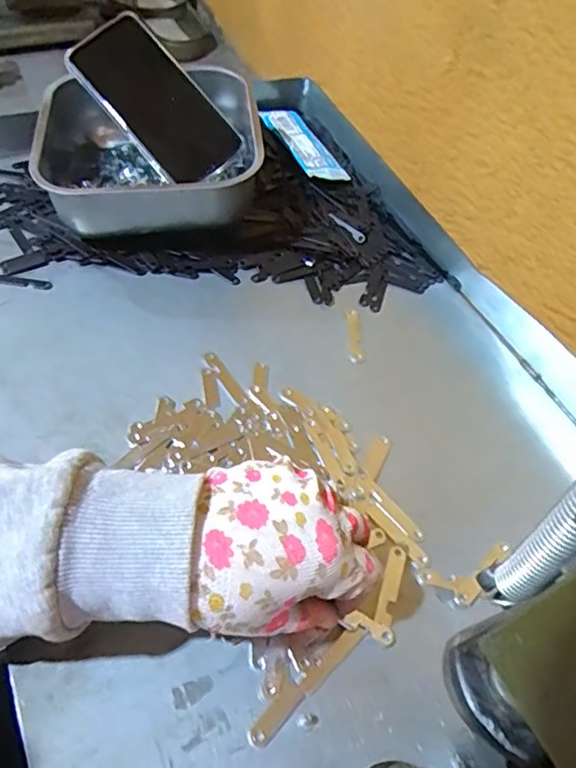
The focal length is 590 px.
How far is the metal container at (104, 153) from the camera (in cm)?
50.7
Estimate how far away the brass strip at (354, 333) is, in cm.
46.4
